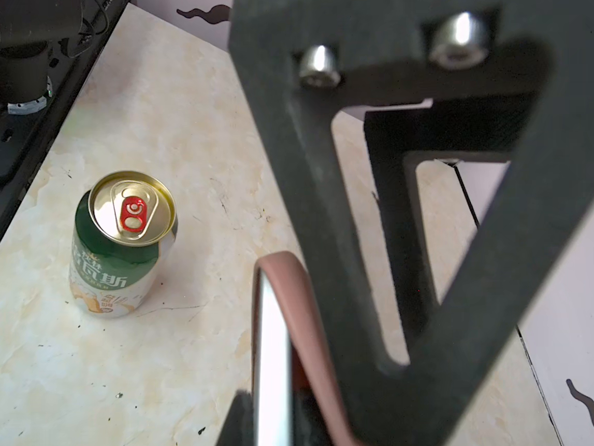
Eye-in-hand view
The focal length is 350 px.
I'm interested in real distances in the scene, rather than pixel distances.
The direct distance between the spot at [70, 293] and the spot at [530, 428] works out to 59 cm.
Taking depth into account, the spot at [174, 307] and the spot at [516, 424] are 47 cm apart.
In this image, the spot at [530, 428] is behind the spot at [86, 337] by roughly 23 cm.
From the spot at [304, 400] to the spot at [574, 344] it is 66 cm.
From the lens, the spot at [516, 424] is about 49 cm away.
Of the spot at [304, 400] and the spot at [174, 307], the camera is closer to the spot at [304, 400].
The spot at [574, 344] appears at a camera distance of 57 cm.
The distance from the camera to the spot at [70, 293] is 28 cm.
